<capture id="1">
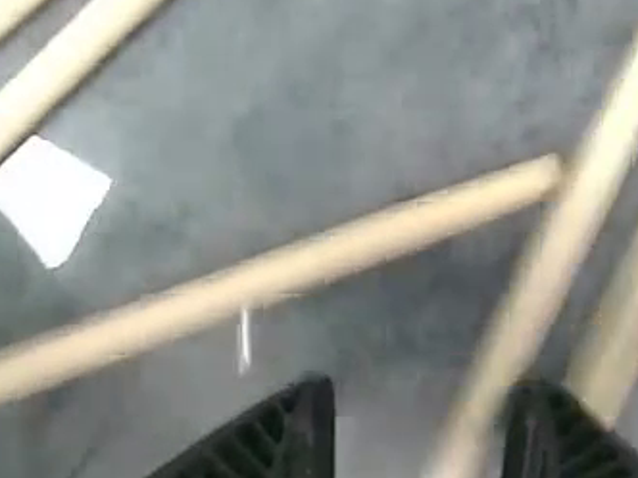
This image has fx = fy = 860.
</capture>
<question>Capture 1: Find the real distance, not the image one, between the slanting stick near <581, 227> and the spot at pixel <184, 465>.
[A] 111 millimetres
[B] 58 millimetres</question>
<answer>B</answer>
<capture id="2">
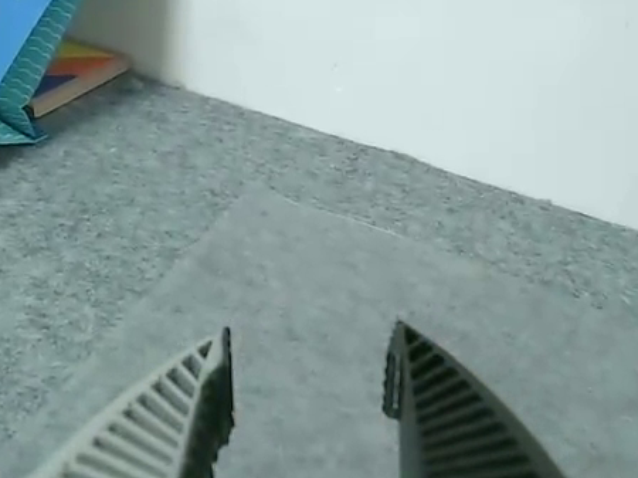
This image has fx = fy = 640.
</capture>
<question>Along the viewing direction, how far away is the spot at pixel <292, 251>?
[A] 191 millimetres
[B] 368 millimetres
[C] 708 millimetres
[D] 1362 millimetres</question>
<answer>B</answer>
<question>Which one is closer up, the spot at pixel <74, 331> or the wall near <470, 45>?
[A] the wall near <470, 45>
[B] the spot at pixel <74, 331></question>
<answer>B</answer>
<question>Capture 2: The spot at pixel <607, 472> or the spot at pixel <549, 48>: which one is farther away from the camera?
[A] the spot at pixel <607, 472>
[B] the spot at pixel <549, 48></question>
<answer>B</answer>
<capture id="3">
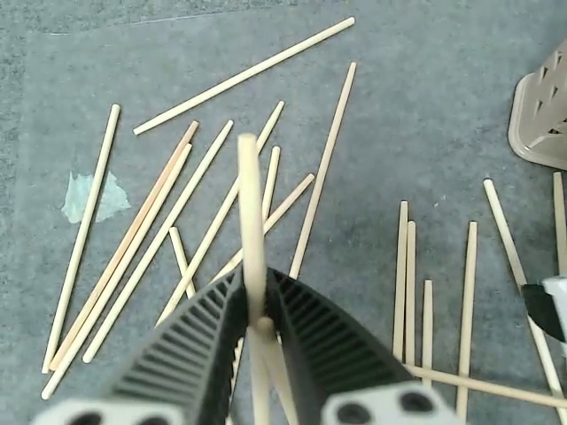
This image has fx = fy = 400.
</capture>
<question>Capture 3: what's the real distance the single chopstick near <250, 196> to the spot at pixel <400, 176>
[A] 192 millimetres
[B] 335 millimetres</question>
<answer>A</answer>
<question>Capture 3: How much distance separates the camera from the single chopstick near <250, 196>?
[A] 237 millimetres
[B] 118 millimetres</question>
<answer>B</answer>
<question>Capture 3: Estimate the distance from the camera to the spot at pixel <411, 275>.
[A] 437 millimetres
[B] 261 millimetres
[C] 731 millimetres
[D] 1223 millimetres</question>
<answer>B</answer>
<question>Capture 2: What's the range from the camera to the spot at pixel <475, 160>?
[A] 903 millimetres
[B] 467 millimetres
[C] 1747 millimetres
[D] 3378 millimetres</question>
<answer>B</answer>
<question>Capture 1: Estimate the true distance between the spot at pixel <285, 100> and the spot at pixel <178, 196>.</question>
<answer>20 millimetres.</answer>
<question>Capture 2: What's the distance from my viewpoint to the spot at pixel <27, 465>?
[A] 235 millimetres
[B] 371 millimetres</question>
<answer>A</answer>
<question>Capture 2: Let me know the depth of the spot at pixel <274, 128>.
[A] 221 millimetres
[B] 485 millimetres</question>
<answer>B</answer>
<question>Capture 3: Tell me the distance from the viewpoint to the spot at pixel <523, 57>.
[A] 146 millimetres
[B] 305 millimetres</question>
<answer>B</answer>
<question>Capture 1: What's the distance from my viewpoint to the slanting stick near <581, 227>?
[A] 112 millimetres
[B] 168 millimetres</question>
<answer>A</answer>
